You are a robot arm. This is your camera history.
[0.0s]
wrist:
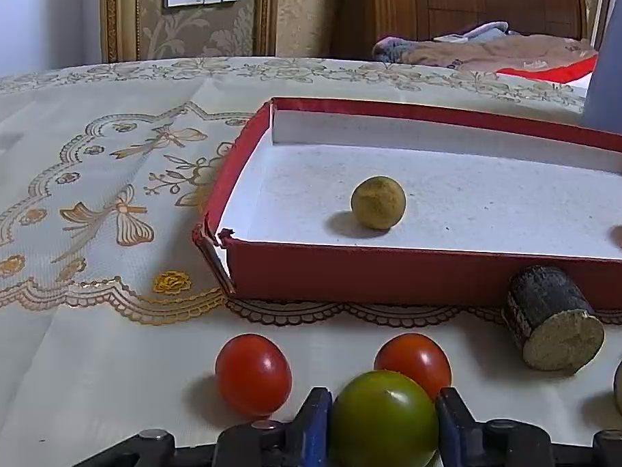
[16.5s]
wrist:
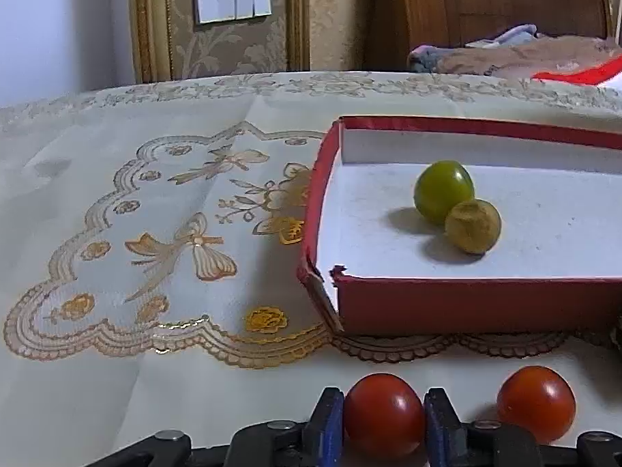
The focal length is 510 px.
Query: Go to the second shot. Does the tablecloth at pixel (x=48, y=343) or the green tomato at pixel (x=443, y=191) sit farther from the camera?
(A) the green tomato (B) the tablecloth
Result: (A)
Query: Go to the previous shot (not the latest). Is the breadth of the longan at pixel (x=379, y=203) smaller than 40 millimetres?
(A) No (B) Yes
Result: (B)
